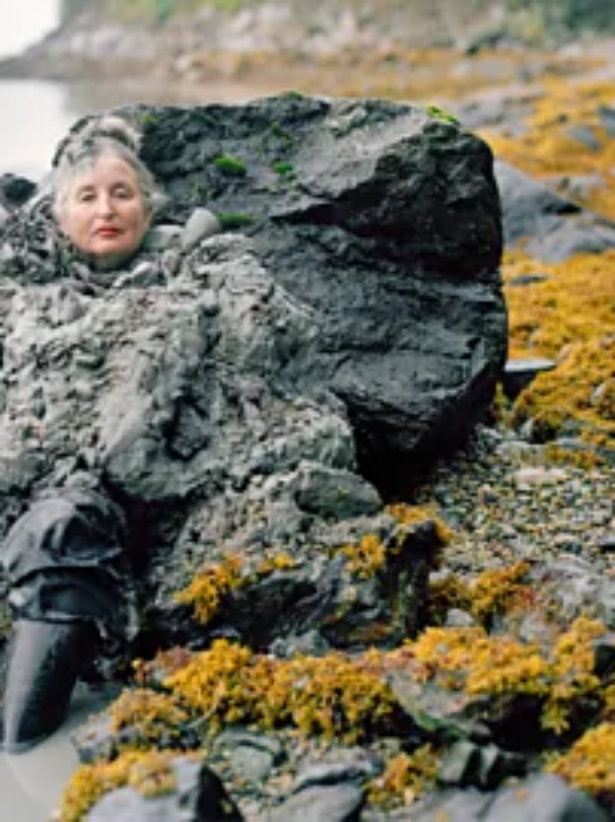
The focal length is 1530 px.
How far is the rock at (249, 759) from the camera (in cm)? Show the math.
Edge pixels: (212, 742), (284, 762)
Physical span ≈ 16.2 cm
Apparent span = √((284 - 212)² + (762 - 742)²) = 75 px
Distance = focal length · physical span / apparent span = 1530 · 16.2 / 75 = 330.5 cm
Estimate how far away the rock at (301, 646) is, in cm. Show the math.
Edge pixels: (269, 653), (332, 649)
Physical span ≈ 14.9 cm
Apparent span = √((332 - 269)² + (653 - 649)²) = 63 px
Distance = focal length · physical span / apparent span = 1530 · 14.9 / 63 = 361.9 cm
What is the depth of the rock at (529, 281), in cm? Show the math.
Edge pixels: (506, 281), (547, 278)
Physical span ≈ 20.9 cm
Apparent span = √((547 - 506)² + (281 - 278)²) = 41 px
Distance = focal length · physical span / apparent span = 1530 · 20.9 / 41 = 779.9 cm
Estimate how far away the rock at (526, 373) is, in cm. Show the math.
Edge pixels: (505, 395), (552, 359)
Physical span ≈ 22.8 cm
Apparent span = √((552 - 505)² + (395 - 359)²) = 59 px
Distance = focal length · physical span / apparent span = 1530 · 22.8 / 59 = 591.3 cm
